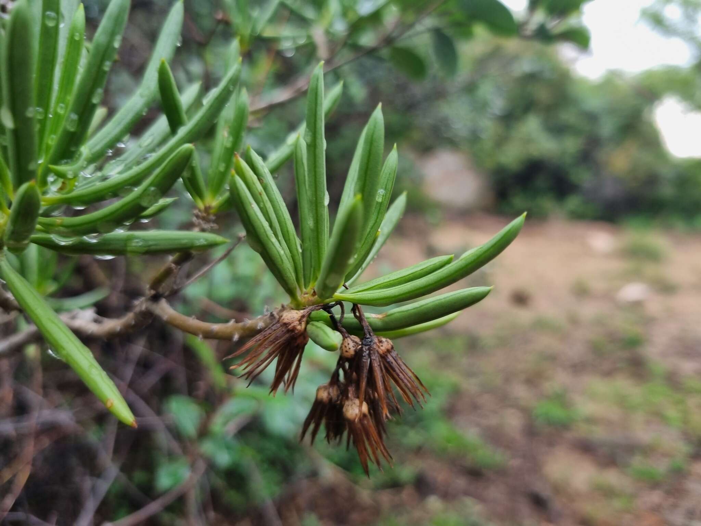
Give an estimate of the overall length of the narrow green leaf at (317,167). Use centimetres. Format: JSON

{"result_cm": 7.0}

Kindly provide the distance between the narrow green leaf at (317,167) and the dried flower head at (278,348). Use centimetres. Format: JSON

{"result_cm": 6.0}

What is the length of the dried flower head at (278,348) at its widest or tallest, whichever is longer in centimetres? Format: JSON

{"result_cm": 3.2}

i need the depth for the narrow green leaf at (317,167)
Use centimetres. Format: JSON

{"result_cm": 18.4}

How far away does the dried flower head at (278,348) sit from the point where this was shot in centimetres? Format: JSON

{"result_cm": 18.1}

